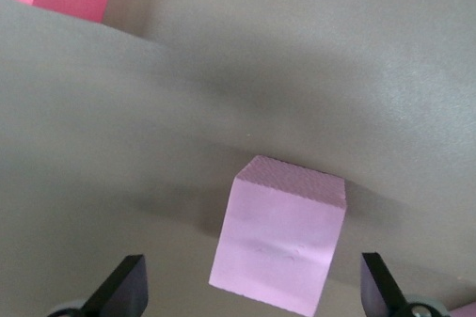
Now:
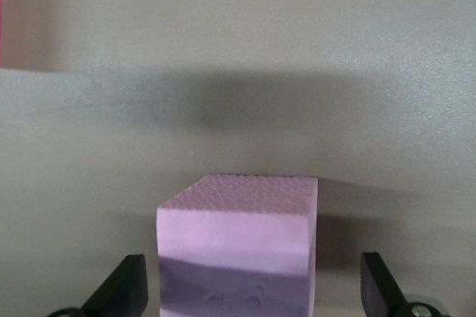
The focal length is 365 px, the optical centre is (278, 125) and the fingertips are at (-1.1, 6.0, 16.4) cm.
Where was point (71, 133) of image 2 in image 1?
[151, 93]
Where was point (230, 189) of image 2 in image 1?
[280, 173]
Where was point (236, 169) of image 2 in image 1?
[280, 156]
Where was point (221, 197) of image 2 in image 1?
[277, 178]
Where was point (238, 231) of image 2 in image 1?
[291, 208]
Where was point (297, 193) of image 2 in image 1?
[332, 188]
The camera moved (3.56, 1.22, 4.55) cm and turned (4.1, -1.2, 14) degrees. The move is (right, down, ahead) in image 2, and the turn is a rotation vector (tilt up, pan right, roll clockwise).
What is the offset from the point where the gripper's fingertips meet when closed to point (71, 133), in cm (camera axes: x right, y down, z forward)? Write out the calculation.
Match in image 1: (151, 93)
Lens distortion: small
Without the rotation = (151, 93) rotated by (-4.1, 1.2, -14) degrees = (159, 150)
Shift in x = 159 - 71 = 88 px
Pixels from centre = 159 - 278 = -119 px
Depth = (focal length · move right - pixels from centre · move ahead) / shift = (365 · 3.56 - (-119) · 4.55) / 88 = (1299.4 - (-541.45)) / 88 = 1840.85 / 88 = 20.9 cm
Right of the camera ≈ -12.0 cm
Down from the camera ≈ 0.4 cm
Offset = (right, down, depth) - fingertips = (-12.0, 0.4, 20.9) - (-1.1, 6.0, 16.4) = (-10.9, -5.6, 4.5) cm
Between the fingers? no
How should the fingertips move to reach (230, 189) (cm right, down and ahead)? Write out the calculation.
Match in image 1: (280, 173)
Lens distortion: small
Without the rotation = (280, 173) rotated by (-4.1, 1.2, -14) degrees = (303, 197)
Shift in x = 303 - 230 = 73 px
Pixels from centre = 303 - 278 = 25 px
Depth = (focal length · move right - pixels from centre · move ahead) / shift = (365 · 3.56 - 25 · 4.55) / 73 = (1299.4 - 113.75) / 73 = 1185.65 / 73 = 16.2 cm
Right of the camera = (x - centre x) · depth / focal length = (230 - 278) · 16.2 / 365 = -2.1 cm
Down from the camera = (y - centre y) · depth / focal length = (189 - 125) · 16.2 / 365 = 2.8 cm
Offset = (right, down, depth) - fingertips = (-2.1, 2.8, 16.2) - (-1.1, 6.0, 16.4) = (-1.0, -3.2, -0.2) cm
Between the fingers? no
